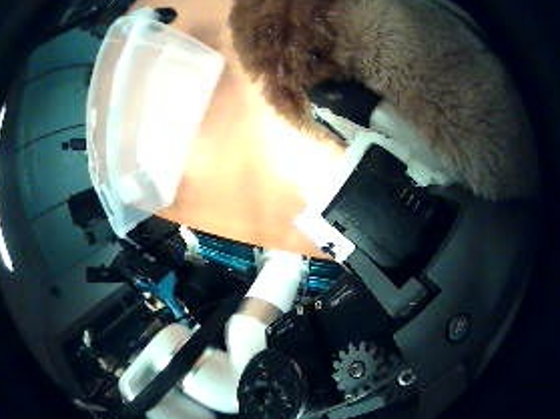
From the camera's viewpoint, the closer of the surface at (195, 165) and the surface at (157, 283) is the surface at (195, 165).
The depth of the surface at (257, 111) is 20.8 centimeters.
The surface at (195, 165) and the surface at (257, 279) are 28.7 centimeters apart.
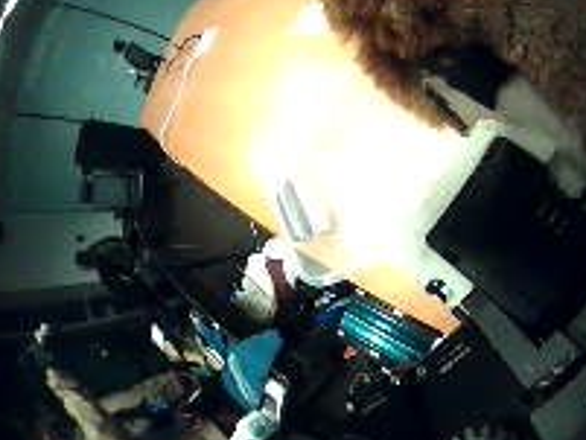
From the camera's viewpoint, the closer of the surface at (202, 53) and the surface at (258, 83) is the surface at (258, 83).
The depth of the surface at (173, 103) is 119.5 centimeters.
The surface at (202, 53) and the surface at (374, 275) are 138.0 centimeters apart.
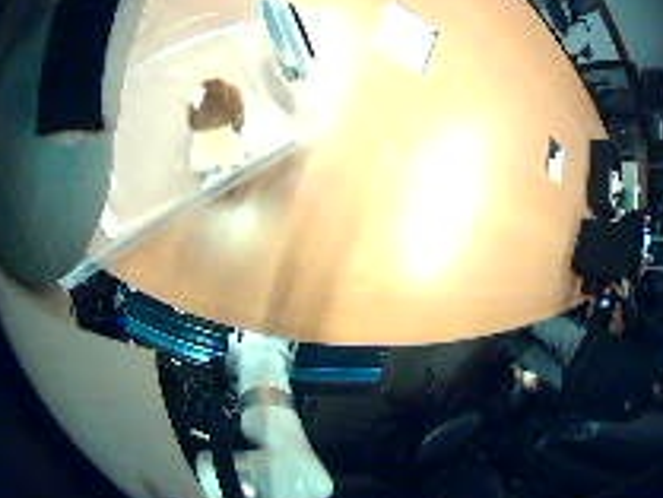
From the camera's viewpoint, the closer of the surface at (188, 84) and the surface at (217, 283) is the surface at (188, 84).
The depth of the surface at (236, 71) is 32.5 centimeters.
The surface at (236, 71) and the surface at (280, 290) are 39.3 centimeters apart.
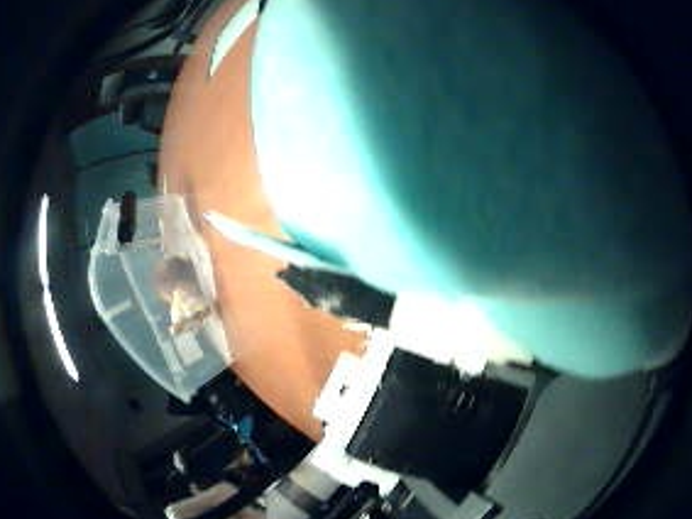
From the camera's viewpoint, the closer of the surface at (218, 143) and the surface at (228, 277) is the surface at (218, 143).
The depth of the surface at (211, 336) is 29.5 centimeters.
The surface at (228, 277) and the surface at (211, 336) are 20.6 centimeters apart.
